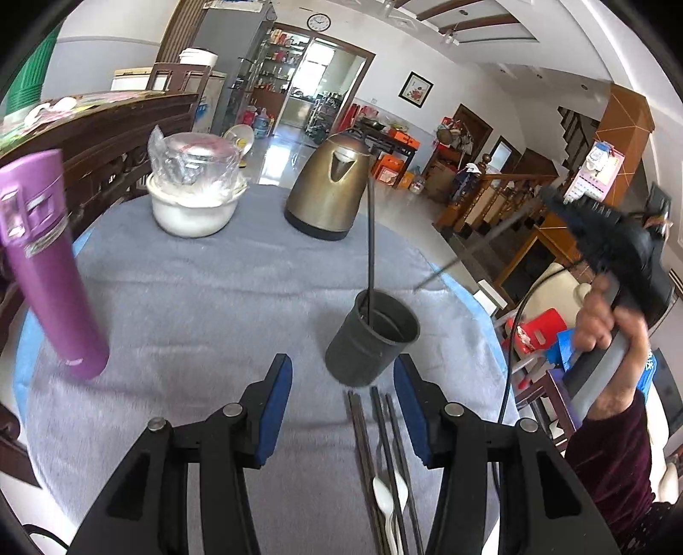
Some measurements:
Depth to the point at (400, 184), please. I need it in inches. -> 163.4 inches, roughly.
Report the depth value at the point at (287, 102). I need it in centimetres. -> The point at (287, 102) sits about 370.3 centimetres away.
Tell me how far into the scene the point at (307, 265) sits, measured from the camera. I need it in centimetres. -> 47.5 centimetres from the camera.
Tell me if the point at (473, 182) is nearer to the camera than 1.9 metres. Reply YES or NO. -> NO
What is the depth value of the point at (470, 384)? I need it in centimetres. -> Maybe 41.4 centimetres.
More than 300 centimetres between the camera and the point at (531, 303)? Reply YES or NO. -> NO
